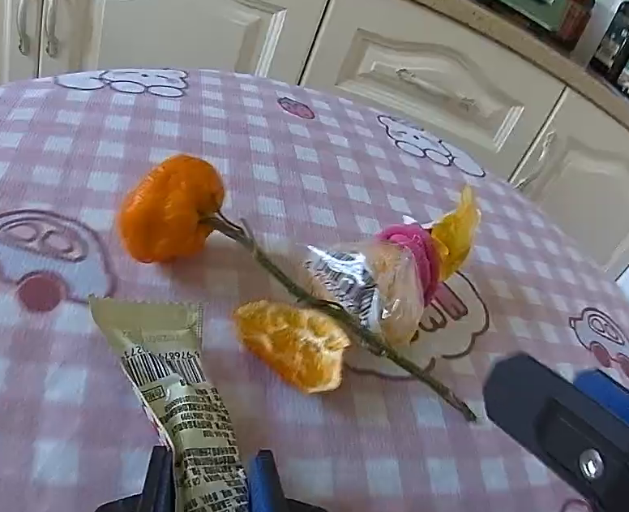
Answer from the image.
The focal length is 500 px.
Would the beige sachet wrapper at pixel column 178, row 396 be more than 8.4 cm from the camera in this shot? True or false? True
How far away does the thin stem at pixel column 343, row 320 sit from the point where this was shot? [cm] 16.4 cm
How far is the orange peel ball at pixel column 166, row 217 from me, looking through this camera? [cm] 14.9 cm
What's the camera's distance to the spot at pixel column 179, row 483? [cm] 10.7 cm
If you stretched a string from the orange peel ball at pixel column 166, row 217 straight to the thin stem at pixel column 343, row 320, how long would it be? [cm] 6.5 cm
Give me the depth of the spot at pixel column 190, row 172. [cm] 15.2 cm
